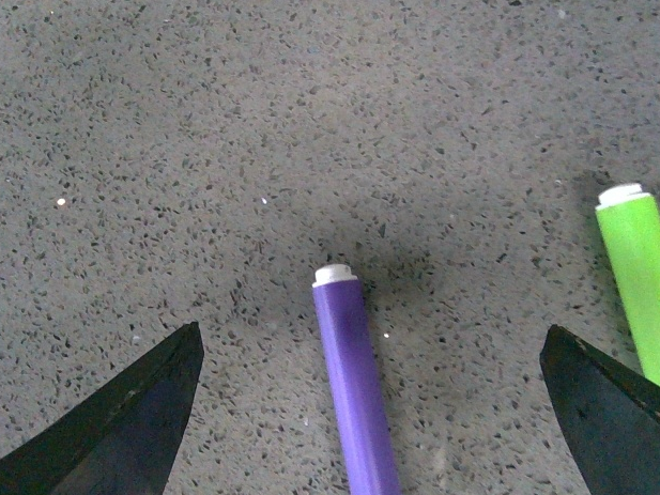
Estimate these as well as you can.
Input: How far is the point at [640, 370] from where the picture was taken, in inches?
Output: 5.2 in.
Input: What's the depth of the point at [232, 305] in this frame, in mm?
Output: Approximately 154 mm.
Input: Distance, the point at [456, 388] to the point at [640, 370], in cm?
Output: About 5.6 cm.
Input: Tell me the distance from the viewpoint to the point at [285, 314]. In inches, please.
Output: Estimated at 5.9 in.
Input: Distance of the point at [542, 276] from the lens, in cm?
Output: Around 14.0 cm.
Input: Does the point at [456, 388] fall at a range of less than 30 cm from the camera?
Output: yes
